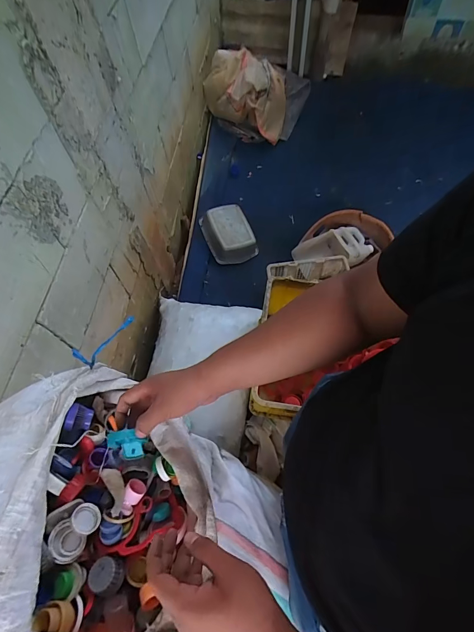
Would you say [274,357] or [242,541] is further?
[242,541]

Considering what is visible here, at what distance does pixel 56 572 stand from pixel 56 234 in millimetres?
669

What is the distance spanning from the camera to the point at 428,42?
1.772 meters

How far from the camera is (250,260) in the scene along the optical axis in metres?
1.787

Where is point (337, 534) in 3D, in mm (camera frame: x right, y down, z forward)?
(92, 199, 310)

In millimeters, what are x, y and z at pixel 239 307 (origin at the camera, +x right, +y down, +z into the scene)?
(10, -33, 1401)

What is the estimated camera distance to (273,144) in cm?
220.1

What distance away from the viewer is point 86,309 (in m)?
0.954

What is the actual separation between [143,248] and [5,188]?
2.257ft

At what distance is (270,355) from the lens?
0.473 metres

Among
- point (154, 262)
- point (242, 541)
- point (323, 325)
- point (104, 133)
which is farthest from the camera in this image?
point (154, 262)

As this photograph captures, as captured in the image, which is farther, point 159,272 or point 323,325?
point 159,272

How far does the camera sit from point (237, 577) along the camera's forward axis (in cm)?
34.2

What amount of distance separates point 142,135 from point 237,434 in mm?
1166

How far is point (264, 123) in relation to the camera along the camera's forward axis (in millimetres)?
2144

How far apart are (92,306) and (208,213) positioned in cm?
99.9

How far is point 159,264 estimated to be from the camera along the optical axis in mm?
1517

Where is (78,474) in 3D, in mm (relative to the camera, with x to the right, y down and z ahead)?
(-245, 245, 525)

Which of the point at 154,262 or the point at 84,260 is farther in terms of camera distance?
the point at 154,262

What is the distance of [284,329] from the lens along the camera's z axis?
463 millimetres

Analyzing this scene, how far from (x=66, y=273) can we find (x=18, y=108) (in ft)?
1.158

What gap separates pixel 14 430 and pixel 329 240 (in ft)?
5.009

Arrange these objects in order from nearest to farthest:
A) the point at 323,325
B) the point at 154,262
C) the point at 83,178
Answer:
1. the point at 323,325
2. the point at 83,178
3. the point at 154,262
